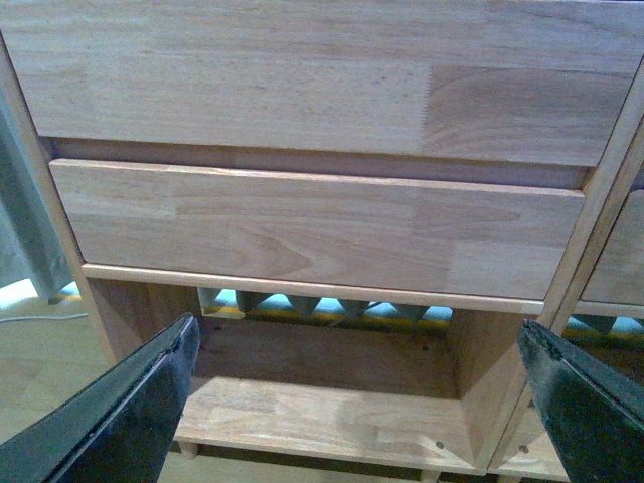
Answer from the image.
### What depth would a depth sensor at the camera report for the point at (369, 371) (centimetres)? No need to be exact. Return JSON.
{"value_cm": 76}

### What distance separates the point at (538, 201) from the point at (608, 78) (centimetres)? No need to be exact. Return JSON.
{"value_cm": 11}

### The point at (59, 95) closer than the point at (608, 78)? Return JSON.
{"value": false}

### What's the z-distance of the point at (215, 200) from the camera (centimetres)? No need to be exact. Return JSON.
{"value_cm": 40}

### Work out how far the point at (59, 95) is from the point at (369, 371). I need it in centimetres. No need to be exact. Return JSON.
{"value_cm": 64}

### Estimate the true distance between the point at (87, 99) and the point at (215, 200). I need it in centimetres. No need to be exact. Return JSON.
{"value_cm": 14}

